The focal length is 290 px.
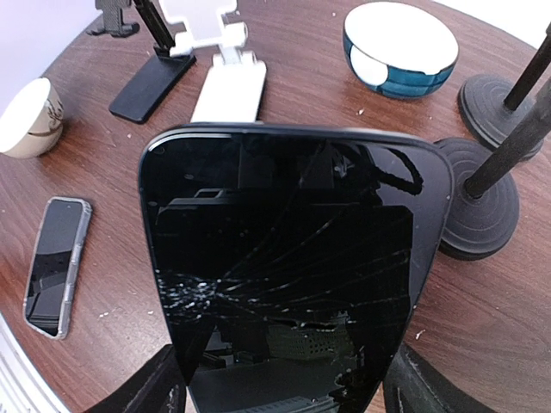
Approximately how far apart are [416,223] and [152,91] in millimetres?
333

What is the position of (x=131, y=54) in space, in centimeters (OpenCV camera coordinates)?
(-22.3, -22.5, 35.9)

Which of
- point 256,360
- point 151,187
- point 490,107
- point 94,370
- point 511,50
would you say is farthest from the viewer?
point 511,50

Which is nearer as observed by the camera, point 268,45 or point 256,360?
point 256,360

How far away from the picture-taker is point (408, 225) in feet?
0.215

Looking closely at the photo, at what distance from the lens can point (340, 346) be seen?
0.257 feet

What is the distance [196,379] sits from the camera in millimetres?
81

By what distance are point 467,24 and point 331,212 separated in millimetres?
450

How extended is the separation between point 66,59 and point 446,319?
67.9 cm

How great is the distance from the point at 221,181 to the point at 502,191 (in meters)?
0.251

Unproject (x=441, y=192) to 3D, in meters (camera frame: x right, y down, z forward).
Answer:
(0.039, -0.003, 0.063)

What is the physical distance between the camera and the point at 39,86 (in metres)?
0.284

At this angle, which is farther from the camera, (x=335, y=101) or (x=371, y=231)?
(x=335, y=101)

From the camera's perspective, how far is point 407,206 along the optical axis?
0.210 feet

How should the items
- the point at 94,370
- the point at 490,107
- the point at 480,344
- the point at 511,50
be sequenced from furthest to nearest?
the point at 511,50 > the point at 490,107 > the point at 94,370 > the point at 480,344

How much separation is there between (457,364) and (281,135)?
0.755ft

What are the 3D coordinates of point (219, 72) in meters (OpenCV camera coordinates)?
(-0.065, -0.140, 0.285)

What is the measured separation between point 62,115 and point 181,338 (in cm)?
38.7

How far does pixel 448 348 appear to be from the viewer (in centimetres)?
18.3

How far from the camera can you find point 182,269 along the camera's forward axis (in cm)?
6.8

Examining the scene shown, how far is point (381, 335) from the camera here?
77 millimetres

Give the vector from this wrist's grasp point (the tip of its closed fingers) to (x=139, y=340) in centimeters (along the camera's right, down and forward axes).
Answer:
(-12.2, 6.3, 12.1)

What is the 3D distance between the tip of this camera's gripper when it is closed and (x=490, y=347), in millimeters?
199

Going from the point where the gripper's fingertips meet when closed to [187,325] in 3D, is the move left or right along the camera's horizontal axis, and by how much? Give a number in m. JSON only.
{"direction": "left", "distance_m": 0.028}

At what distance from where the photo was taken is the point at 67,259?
23.9 centimetres

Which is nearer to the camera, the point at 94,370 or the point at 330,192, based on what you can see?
the point at 330,192

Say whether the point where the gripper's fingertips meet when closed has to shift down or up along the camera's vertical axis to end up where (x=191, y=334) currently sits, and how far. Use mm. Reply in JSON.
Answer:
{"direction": "up", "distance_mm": 17}
